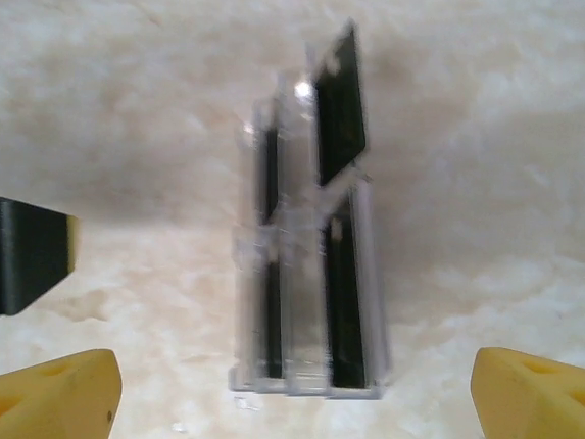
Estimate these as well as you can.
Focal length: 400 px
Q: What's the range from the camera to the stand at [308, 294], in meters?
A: about 0.293 m
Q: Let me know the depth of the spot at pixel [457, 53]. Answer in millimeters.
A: about 328 mm
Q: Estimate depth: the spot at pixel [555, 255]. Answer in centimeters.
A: about 25.9 cm
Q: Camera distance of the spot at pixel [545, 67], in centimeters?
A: about 30.4 cm
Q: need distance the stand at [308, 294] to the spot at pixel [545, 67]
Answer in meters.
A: about 0.250 m
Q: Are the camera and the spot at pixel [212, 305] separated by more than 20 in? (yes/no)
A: no
